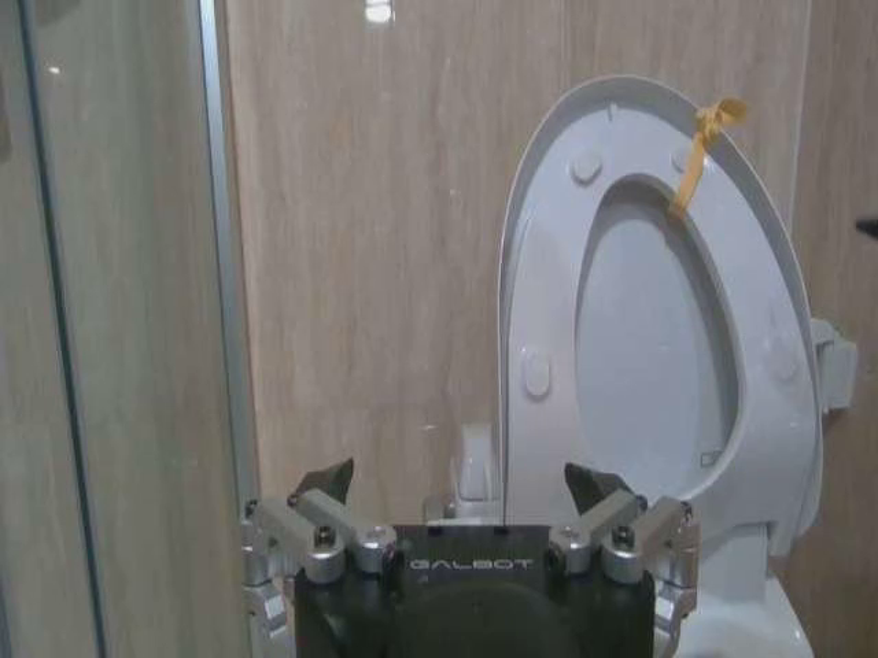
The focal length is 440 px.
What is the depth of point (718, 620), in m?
0.48
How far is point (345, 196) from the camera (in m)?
0.80
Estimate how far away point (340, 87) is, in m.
0.79
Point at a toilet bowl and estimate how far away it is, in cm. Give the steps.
Position in the image: (660, 366)
Opposite edges: (498, 356), (819, 375)
Apparent size = √((819 − 498)² + (375 − 356)²) = 322 px
Actual size ≈ 38.5 cm
Depth = focal length × actual size ÷ apparent size = 440 × 38.5 ÷ 322 = 52.6 cm
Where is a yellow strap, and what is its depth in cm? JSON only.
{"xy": [705, 122], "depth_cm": 55.7}
